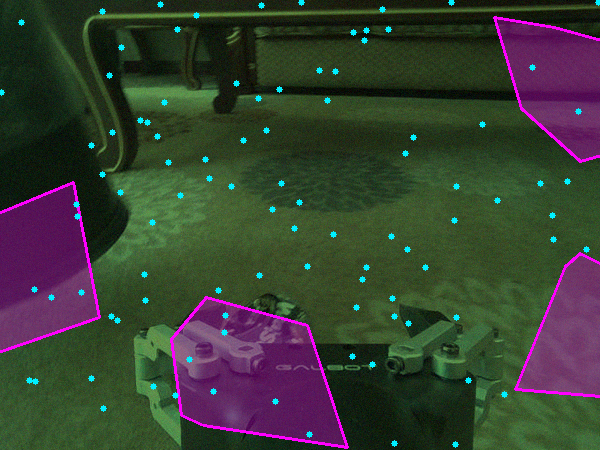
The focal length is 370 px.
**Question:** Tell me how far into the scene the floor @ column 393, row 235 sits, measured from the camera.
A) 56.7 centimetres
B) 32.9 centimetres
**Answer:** A

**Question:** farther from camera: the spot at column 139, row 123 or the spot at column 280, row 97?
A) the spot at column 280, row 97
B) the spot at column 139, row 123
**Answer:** A

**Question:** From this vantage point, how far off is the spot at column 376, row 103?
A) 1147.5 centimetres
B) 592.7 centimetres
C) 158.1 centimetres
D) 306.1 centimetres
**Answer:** C

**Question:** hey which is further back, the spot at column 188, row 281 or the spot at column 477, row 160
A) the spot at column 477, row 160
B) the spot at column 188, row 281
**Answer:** A

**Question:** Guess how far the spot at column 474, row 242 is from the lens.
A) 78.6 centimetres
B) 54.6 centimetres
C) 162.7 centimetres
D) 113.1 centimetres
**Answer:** B

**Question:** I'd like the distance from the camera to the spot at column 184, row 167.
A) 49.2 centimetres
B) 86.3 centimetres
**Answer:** B

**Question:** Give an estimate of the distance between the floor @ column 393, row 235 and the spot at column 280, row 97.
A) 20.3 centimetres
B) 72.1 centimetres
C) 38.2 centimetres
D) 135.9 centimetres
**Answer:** D

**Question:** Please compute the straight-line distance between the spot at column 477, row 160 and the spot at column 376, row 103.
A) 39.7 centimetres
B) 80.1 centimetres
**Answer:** B

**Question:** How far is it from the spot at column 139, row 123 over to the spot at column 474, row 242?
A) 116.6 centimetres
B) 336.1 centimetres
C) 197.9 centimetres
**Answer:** A

